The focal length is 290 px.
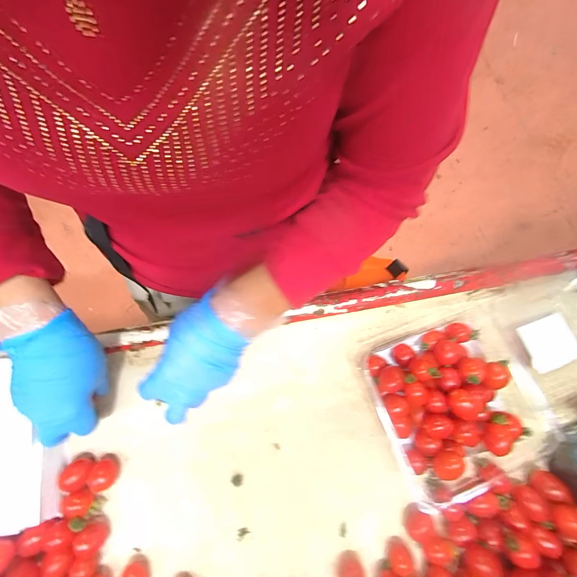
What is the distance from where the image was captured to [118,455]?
341 mm

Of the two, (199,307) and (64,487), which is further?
(64,487)

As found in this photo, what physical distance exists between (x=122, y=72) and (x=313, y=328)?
1.054 feet

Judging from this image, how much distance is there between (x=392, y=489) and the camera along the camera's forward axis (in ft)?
1.095

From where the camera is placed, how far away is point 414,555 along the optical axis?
1.031ft

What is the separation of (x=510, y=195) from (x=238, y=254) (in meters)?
1.976

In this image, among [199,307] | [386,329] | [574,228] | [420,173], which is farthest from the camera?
[574,228]

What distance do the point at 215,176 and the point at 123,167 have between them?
4.9 centimetres

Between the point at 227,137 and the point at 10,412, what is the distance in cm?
43.3

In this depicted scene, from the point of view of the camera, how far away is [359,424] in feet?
1.168

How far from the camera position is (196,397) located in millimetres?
287

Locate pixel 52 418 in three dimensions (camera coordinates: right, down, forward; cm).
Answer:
(-21.9, 12.1, 26.9)

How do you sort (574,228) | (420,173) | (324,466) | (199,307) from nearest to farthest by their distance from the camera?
(420,173), (199,307), (324,466), (574,228)

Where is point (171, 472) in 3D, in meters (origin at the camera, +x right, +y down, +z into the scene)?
(-0.139, 0.220, 0.344)

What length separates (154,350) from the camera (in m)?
0.378

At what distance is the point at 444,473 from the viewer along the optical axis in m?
0.316

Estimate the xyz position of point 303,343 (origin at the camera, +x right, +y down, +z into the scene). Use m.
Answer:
(0.020, 0.074, 0.387)

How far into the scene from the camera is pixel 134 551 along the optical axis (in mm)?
318

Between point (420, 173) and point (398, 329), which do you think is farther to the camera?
point (398, 329)

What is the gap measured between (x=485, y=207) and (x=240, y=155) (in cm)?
199.8

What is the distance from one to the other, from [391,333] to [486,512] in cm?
21.5

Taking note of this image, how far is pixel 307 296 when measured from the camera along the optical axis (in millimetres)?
267

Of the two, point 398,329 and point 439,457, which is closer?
point 439,457
